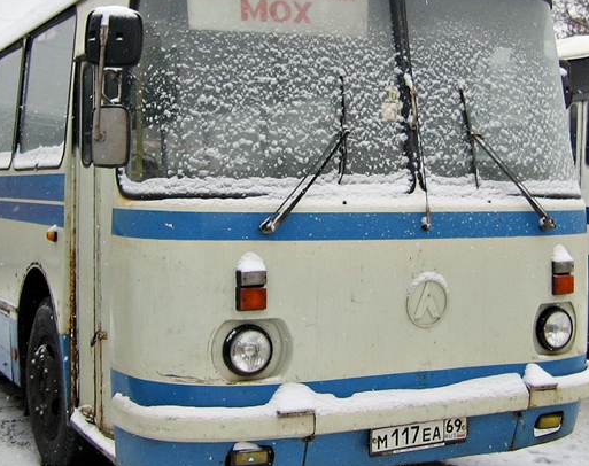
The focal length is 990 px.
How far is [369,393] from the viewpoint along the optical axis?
4.44 meters

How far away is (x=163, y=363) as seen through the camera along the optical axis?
13.8 feet

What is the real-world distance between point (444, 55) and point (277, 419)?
192 centimetres

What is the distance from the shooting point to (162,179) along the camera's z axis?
4.29 metres

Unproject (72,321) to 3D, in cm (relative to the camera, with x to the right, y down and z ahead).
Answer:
(-116, 46, 529)

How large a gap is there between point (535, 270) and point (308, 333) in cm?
126

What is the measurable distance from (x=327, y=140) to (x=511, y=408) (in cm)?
153

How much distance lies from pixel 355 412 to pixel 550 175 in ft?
5.48

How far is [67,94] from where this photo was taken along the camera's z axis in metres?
5.55

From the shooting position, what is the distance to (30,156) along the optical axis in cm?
625

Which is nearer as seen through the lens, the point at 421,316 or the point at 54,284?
the point at 421,316

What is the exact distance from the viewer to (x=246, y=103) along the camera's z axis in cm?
435

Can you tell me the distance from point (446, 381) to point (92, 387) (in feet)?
5.71

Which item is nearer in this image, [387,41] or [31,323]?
[387,41]

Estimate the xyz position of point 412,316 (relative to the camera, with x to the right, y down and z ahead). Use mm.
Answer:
(543, 381, 4544)

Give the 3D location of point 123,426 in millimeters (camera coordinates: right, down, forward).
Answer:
(-734, 829, 4358)

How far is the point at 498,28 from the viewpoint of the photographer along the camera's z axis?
4.98m

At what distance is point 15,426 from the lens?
7.09 meters

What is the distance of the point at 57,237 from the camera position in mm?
5486

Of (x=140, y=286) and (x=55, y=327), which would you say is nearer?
(x=140, y=286)

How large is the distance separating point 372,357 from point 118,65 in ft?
5.57
